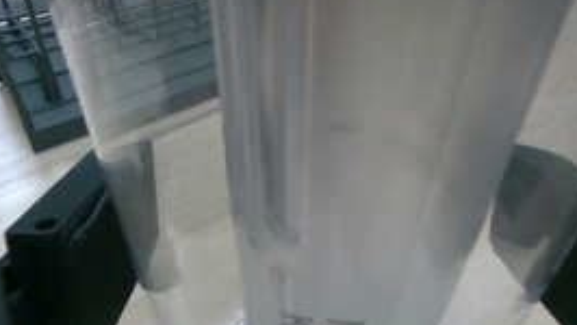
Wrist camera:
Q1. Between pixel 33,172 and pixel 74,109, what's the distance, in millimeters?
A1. 40

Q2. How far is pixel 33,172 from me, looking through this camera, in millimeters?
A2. 231

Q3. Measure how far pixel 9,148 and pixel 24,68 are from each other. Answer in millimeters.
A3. 48

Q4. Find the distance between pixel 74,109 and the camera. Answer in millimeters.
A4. 249

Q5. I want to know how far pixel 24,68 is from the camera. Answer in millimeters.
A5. 260

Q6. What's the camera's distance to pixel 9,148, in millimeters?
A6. 246

